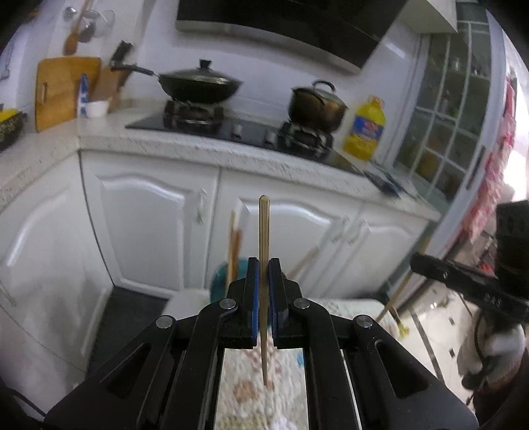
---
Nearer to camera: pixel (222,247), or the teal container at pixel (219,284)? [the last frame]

teal container at pixel (219,284)

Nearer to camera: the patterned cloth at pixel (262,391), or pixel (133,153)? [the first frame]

patterned cloth at pixel (262,391)

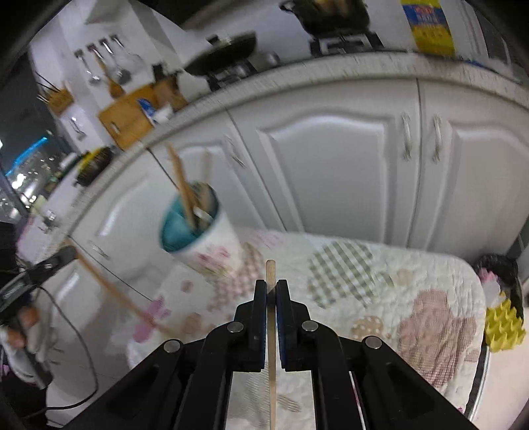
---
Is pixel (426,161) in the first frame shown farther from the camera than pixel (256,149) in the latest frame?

yes

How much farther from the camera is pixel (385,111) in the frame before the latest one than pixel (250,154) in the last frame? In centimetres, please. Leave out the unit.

38.1

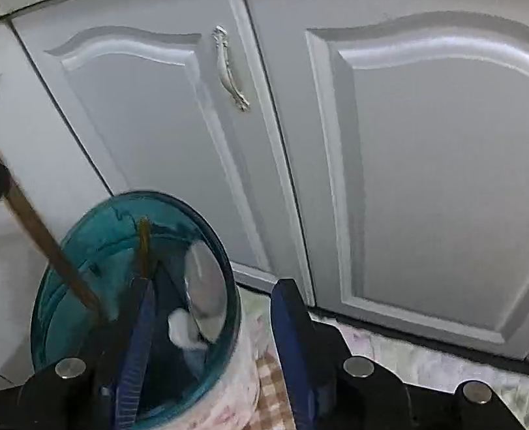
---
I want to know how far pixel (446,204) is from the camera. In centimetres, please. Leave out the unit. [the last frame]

44.8

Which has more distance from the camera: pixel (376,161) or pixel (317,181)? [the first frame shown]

pixel (376,161)

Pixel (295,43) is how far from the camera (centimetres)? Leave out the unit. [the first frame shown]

65.8

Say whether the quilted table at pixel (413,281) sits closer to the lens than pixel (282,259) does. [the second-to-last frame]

yes

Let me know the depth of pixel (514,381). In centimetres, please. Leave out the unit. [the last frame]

22.5

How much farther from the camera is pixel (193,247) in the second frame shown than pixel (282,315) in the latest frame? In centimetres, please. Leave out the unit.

16.5

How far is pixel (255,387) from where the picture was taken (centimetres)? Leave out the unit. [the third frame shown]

24.5

